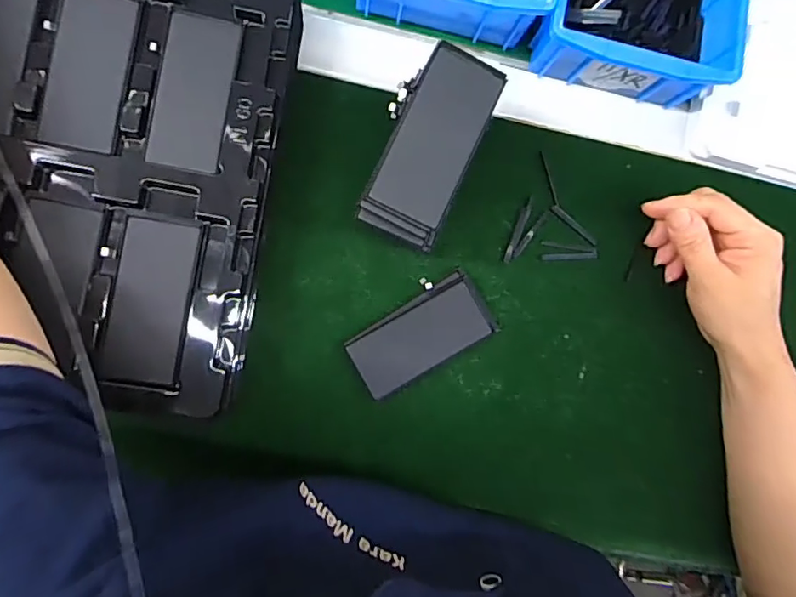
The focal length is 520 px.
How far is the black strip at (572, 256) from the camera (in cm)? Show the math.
Opposite edges: (541, 258), (597, 254)
True span ~ 4.1 cm
Apparent span = sqrt((597 - 541)**2 + (258 - 254)**2) = 56 px
Depth = focal length * true span / apparent span = 520 * 4.1 / 56 = 38.1 cm
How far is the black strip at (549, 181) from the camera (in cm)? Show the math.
Opposite edges: (542, 150), (556, 205)
True span ~ 4.2 cm
Apparent span = sqrt((556 - 542)**2 + (205 - 150)**2) = 57 px
Depth = focal length * true span / apparent span = 520 * 4.2 / 57 = 38.3 cm
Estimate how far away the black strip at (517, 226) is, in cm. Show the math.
Opposite edges: (531, 196), (506, 263)
True span ~ 5.2 cm
Apparent span = sqrt((531 - 506)**2 + (263 - 196)**2) = 72 px
Depth = focal length * true span / apparent span = 520 * 5.2 / 72 = 37.6 cm
